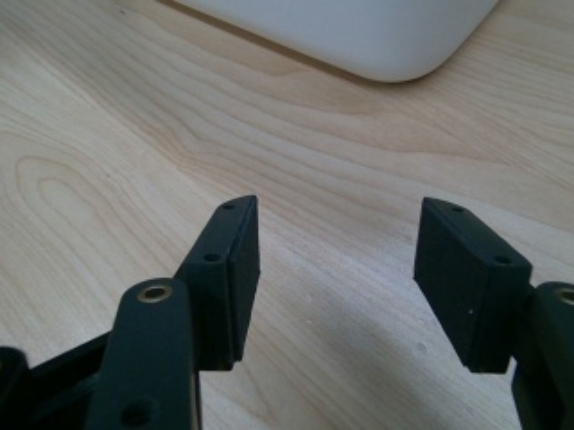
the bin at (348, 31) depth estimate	17.0cm
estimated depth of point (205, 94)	20.6cm
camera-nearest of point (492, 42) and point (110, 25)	Point (492, 42)
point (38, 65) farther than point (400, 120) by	6.2cm
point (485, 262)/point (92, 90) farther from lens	Point (92, 90)
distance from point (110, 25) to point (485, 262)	26.8cm
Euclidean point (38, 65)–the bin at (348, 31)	19.0cm
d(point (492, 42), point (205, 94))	15.3cm
